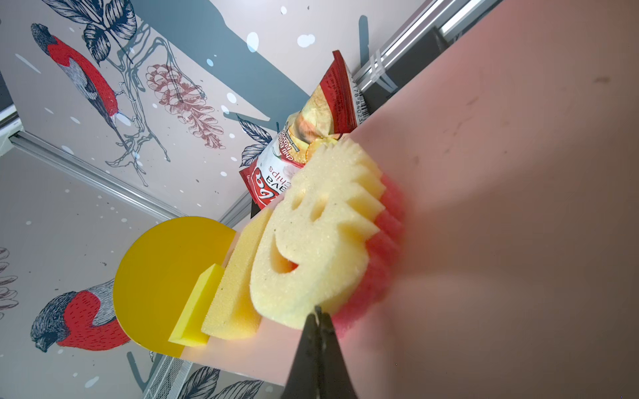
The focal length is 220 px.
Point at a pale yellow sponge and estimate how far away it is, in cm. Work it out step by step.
Pixel: (311, 256)
Edges: (287, 325), (354, 143)
Size in the image = √((354 - 287)² + (325 - 143)²) = 194 px
Real size ≈ 9.6 cm
Depth = focal length × real size / size in the image = 220 × 9.6 / 194 = 10.9 cm
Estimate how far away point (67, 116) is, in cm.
51.2
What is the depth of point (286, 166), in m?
0.29
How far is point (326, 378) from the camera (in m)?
0.06
